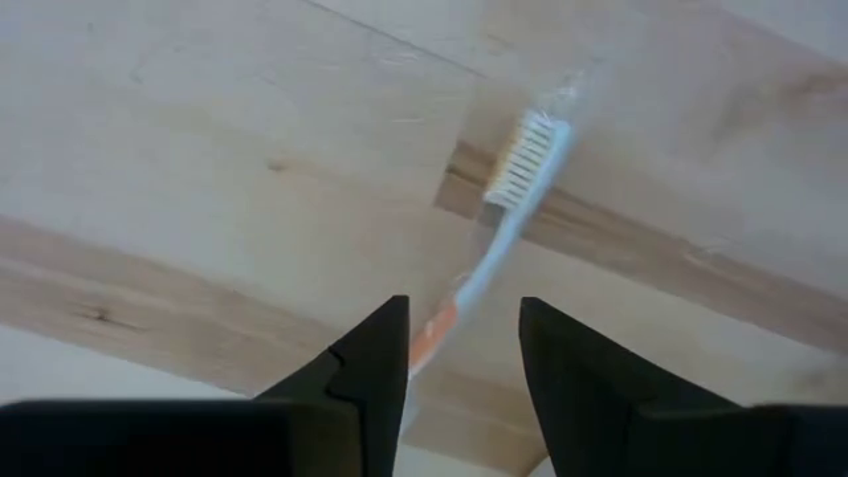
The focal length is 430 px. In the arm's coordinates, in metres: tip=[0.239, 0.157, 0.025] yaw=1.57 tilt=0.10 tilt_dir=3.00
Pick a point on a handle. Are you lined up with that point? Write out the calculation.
Handle: pixel (435, 331)
Going straight down, the gripper lands at: (454, 264)
Error right in the picture ≈ -0.007 m
Error up in the picture ≈ -0.023 m
Picture right, in the arm's axes = (cos(yaw), sin(yaw)) = (cos(1.57), sin(1.57)) = (0.001, 1.000)
Picture up, in the arm's axes = (-sin(yaw), cos(yaw)) = (-1.000, 0.001)
Move = error right * picture right + error up * picture up = -0.007 * (0.001, 1.000) + (-0.023) * (-1.000, 0.001) = (0.023, -0.007) m
Target = tip + move = (0.239, 0.157) + (0.023, -0.007) = (0.262, 0.150) m
Length of the move = sqrt(0.023^2 + (-0.007)^2) = 0.024 m
Lined up (within 0.02 m)? 0.024 >= 0.02, so no
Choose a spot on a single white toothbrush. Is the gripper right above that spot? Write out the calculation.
Single white toothbrush: pixel (508, 237)
Going straight down, the gripper lands at: (454, 264)
Error right in the picture ≈ 0.017 m
Error up in the picture ≈ 0.011 m
Picture right, in the arm's axes = (cos(yaw), sin(yaw)) = (cos(1.57), sin(1.57)) = (0.001, 1.000)
Picture up, in the arm's axes = (-sin(yaw), cos(yaw)) = (-1.000, 0.001)
Move = error right * picture right + error up * picture up = 0.017 * (0.001, 1.000) + 0.011 * (-1.000, 0.001) = (-0.011, 0.017) m
Target = tip + move = (0.239, 0.157) + (-0.011, 0.017) = (0.228, 0.174) m
Length of the move = sqrt((-0.011)^2 + 0.017^2) = 0.02025 m
Lined up (within 0.02 m)? 0.02025 >= 0.02, so no
